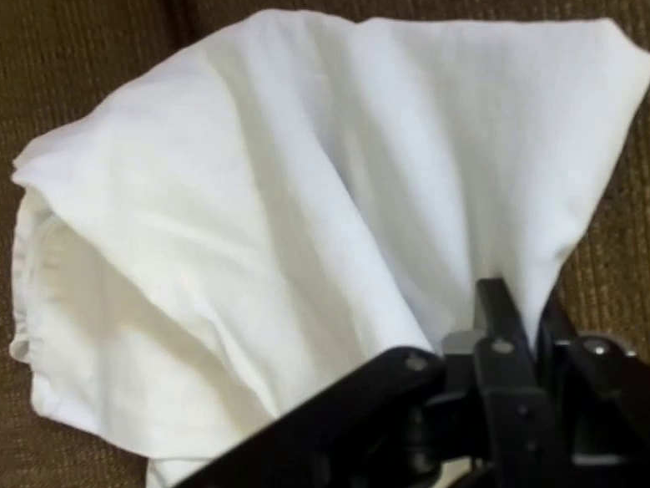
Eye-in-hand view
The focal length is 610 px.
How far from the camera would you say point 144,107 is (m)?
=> roughly 0.217 meters
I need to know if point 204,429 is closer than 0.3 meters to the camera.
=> yes
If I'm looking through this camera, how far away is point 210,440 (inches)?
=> roughly 9.8 inches
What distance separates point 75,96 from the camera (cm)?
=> roughly 28.5 centimeters
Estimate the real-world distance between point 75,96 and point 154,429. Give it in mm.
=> roughly 148 millimeters
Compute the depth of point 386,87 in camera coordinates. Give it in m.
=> roughly 0.179 meters
